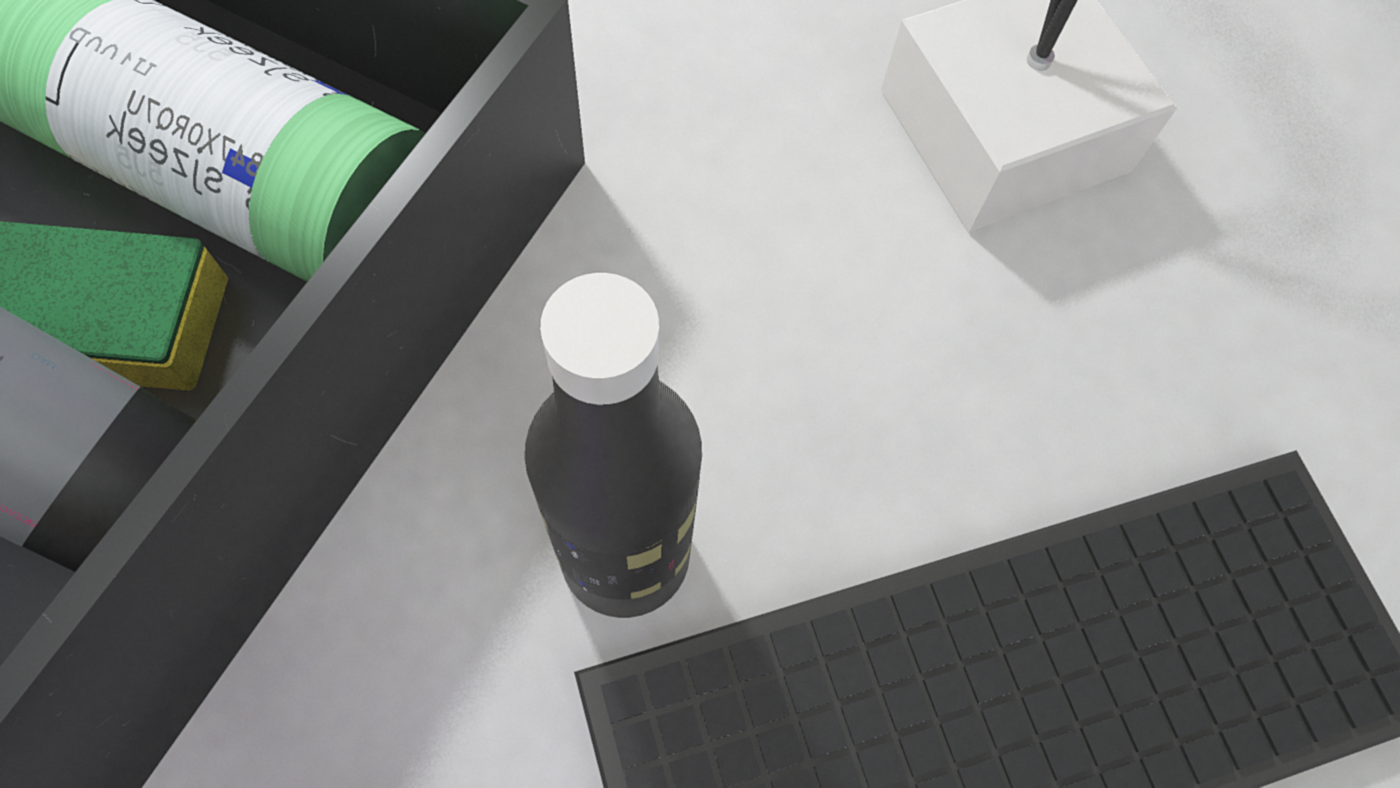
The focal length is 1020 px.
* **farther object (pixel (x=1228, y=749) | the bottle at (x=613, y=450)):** pixel (x=1228, y=749)
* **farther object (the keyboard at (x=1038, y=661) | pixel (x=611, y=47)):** pixel (x=611, y=47)
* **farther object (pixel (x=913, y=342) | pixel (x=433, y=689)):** pixel (x=913, y=342)
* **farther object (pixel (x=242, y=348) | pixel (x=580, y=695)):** pixel (x=242, y=348)
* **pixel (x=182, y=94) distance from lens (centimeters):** 45.4
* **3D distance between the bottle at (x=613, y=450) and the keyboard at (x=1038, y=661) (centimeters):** 24.5
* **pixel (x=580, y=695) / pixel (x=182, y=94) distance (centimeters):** 31.7
